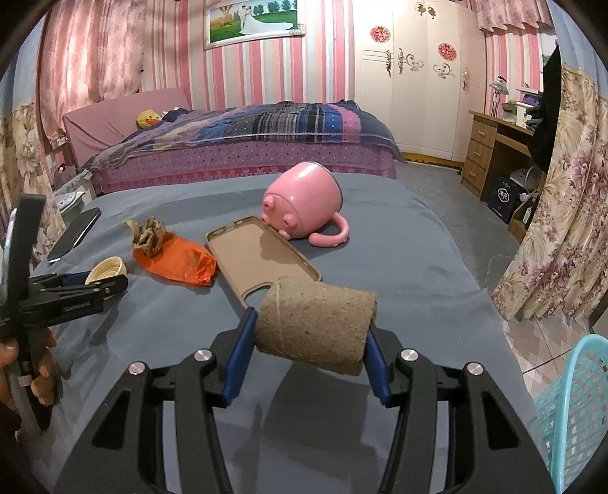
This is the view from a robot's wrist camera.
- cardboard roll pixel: x=315, y=323
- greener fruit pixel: not in frame
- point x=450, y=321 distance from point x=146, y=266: 32.4 cm
